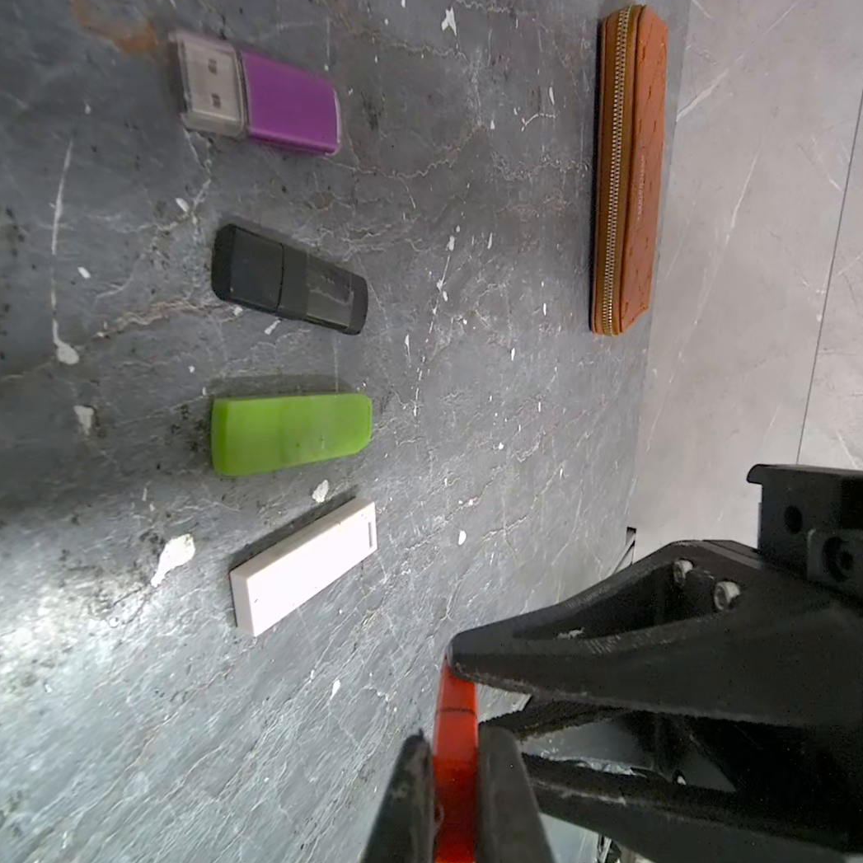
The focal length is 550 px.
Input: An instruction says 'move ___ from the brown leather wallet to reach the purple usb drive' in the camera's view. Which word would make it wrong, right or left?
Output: right
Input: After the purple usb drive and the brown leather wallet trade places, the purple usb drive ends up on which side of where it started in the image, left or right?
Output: right
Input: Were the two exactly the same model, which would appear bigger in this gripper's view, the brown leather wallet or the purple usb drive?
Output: the purple usb drive
